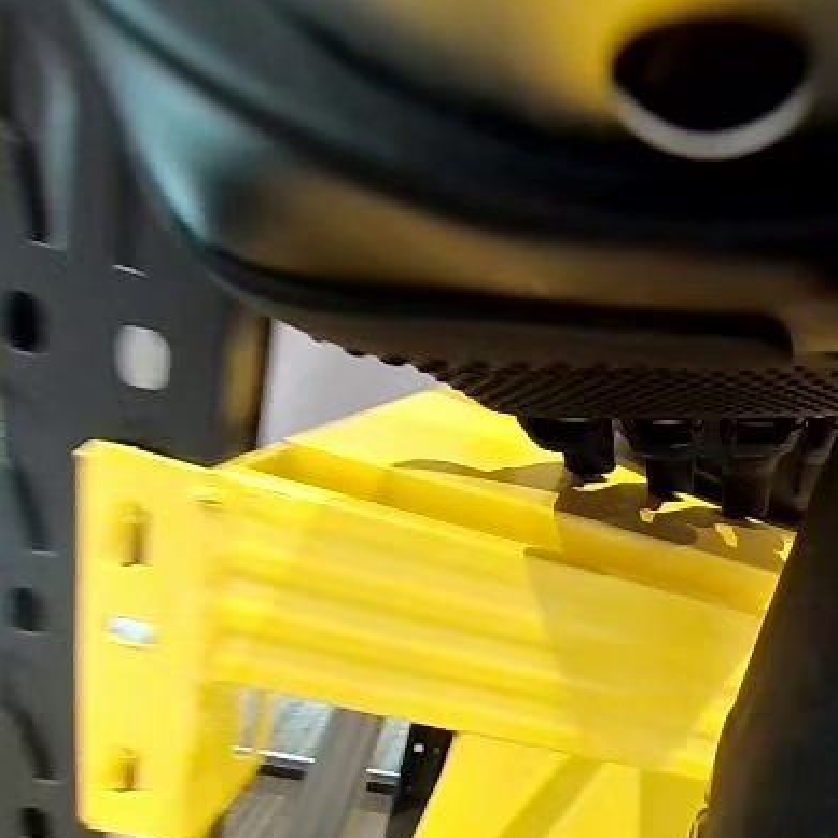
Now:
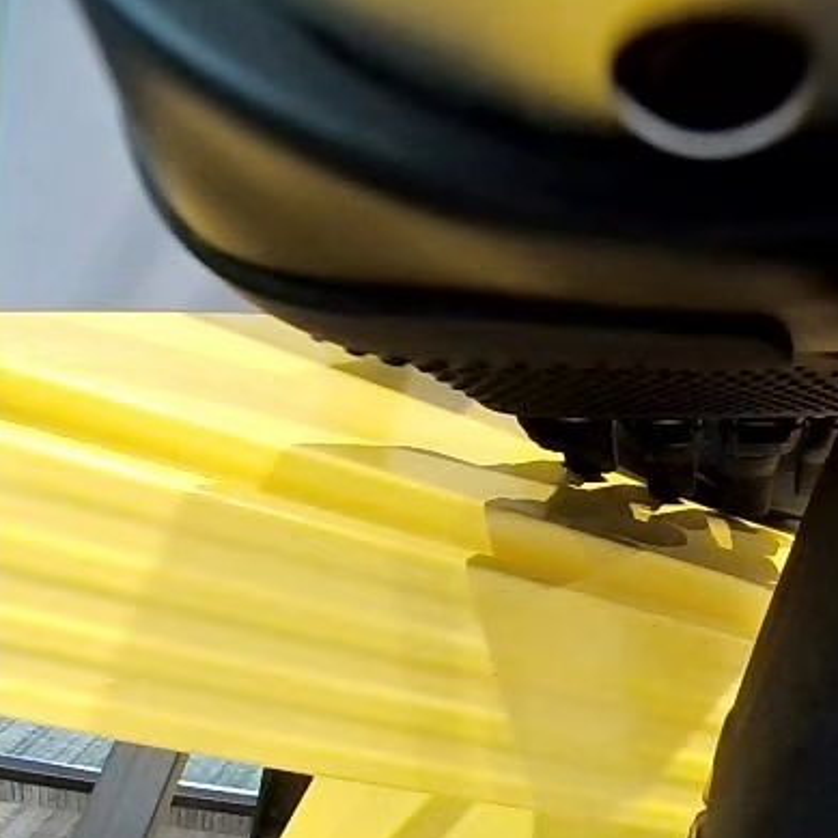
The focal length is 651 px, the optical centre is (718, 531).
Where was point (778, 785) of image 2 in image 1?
on the gripper
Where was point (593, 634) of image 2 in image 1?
hidden
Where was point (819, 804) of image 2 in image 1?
on the gripper
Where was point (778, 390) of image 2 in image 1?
on the gripper
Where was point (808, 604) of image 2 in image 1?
on the gripper
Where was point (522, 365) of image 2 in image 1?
on the gripper
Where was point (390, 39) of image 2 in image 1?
on the gripper
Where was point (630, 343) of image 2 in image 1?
on the gripper
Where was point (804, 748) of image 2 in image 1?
on the gripper
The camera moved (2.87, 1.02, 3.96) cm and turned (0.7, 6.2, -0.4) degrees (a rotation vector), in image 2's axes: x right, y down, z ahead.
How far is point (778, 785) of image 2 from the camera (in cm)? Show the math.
Same point in image 1: it moves with the camera, so can't triangulate
Estimated depth ≈ 7.1 cm
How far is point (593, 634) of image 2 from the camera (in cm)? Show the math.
Same point in image 1: hidden, so can't triangulate
Estimated depth ≈ 10.5 cm
